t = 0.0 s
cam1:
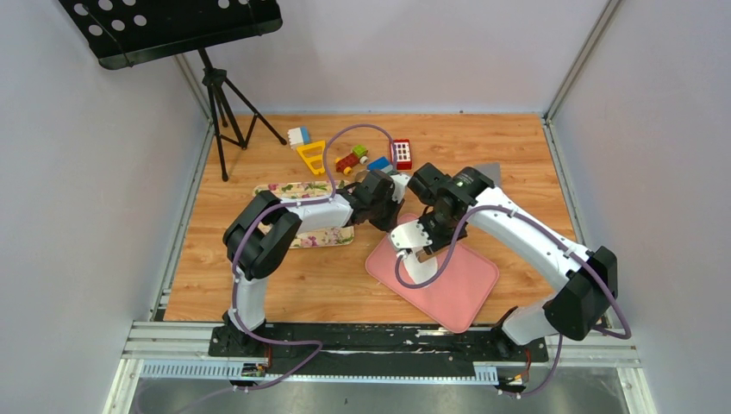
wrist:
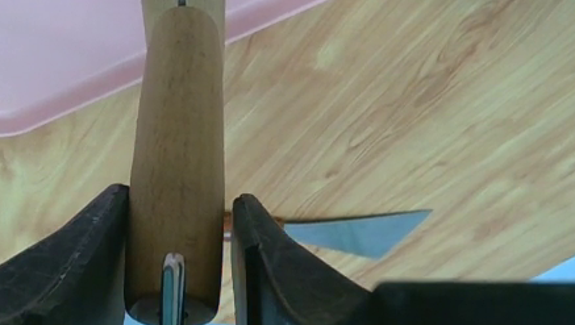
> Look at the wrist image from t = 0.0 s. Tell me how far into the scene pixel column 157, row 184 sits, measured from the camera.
5.1 inches or so.
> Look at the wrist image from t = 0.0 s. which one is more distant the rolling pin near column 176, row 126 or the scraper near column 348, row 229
The more distant is the scraper.
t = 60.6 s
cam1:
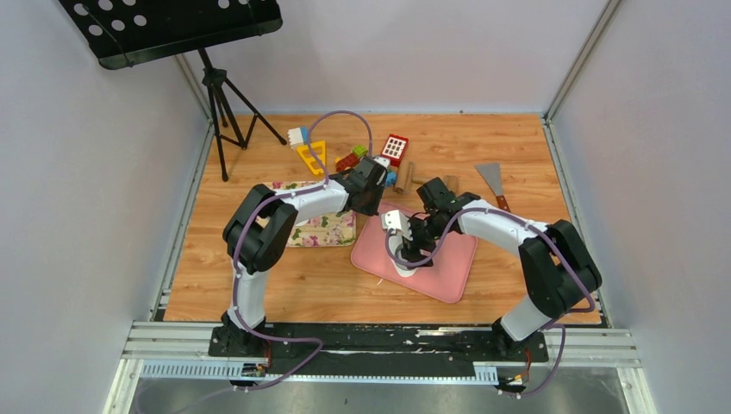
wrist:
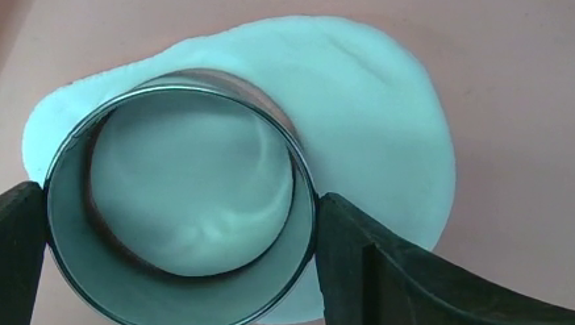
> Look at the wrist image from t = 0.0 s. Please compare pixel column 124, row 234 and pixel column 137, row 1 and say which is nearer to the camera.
I'd say pixel column 124, row 234.
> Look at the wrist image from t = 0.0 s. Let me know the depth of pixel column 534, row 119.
16.4 inches from the camera.
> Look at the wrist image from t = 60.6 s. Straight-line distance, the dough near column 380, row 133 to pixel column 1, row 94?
Close to 4.6 inches.
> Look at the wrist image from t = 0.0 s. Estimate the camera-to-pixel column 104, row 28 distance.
That's 10.8 inches.
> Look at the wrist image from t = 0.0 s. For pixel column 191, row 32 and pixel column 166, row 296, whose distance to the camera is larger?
Pixel column 191, row 32, I'd say.
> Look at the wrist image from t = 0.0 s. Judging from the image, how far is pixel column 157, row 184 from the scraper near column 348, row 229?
Straight line: 14.6 inches.
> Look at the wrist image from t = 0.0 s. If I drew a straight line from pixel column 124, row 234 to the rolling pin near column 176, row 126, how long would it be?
I'd say 1.2 inches.
